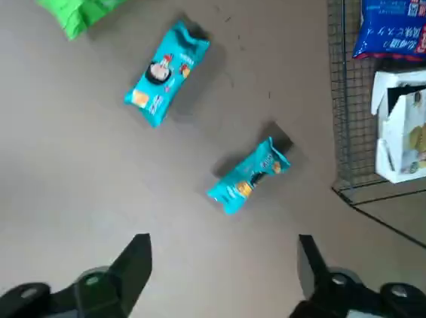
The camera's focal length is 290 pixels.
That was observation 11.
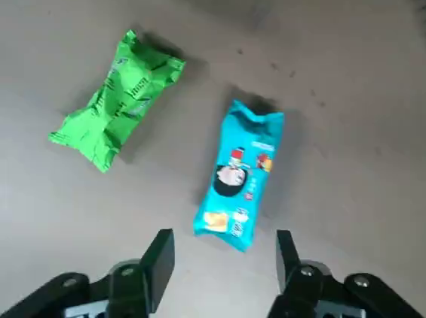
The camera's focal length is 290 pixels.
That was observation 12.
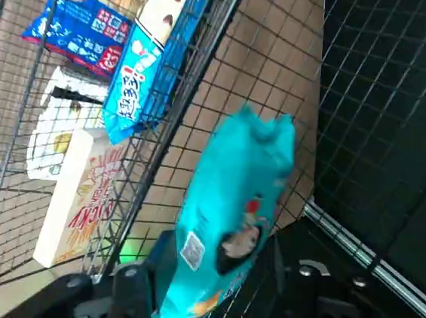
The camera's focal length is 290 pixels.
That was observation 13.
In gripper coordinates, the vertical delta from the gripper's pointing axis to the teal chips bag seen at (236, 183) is 4 cm up.
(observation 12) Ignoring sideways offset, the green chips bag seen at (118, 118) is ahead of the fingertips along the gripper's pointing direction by 10 cm.
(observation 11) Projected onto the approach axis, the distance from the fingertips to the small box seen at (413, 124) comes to 24 cm.
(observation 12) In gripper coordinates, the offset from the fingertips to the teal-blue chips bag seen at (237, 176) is 0 cm to the right, 1 cm up and 10 cm forward.
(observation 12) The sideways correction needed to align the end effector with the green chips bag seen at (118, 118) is 10 cm to the left.
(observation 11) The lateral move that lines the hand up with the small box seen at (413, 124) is 24 cm to the right.
